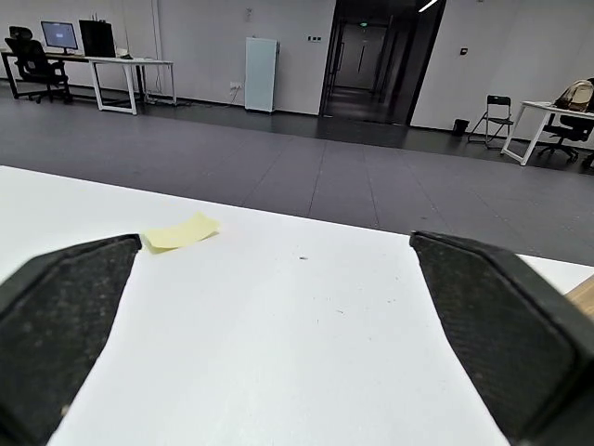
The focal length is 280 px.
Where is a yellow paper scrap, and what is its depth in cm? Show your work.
Position in the image: (195, 229)
Opposite edges: (150, 244), (216, 220)
Size in pixels = √((216 - 150)² + (244 - 220)²) = 70 px
Physical size ≈ 9.7 cm
Distance from the camera = focal length × physical size / size in pixels = 280 × 9.7 / 70 = 38.8 cm
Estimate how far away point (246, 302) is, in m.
0.286
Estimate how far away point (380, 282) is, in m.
0.332
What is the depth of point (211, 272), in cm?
31.9
